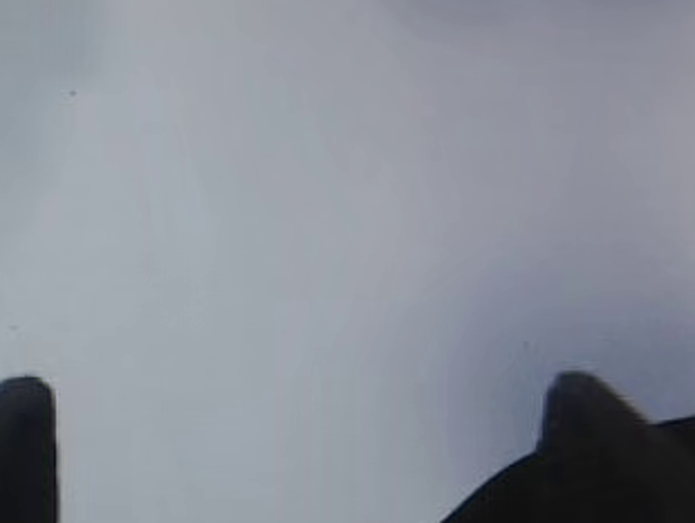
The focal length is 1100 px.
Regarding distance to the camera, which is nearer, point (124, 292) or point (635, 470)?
point (635, 470)

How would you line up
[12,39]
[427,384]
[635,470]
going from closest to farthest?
[635,470] < [12,39] < [427,384]

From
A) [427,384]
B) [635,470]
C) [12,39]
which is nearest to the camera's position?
[635,470]

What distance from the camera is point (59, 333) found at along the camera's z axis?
0.840 ft

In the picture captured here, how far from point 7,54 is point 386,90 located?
0.089m

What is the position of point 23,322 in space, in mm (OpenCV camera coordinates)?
(-75, 14, 253)

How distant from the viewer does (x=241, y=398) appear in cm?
26.9

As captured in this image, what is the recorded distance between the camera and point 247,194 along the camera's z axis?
260mm

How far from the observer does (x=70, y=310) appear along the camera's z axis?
25.5cm

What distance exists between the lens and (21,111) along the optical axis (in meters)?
0.243

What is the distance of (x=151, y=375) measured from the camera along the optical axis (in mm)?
263

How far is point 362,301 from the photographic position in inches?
10.70

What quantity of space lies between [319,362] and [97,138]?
0.251ft

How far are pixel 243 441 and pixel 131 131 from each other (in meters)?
0.080

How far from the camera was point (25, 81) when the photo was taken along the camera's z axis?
9.54 inches

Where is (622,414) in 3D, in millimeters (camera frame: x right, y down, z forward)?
(26, 15, 111)

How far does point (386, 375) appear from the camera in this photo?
276 millimetres

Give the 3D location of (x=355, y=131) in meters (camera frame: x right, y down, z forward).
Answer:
(0.002, -0.031, 0.263)

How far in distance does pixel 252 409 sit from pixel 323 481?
26mm

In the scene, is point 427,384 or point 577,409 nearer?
point 577,409

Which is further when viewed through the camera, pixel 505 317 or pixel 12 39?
pixel 505 317

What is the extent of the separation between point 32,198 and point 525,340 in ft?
0.414
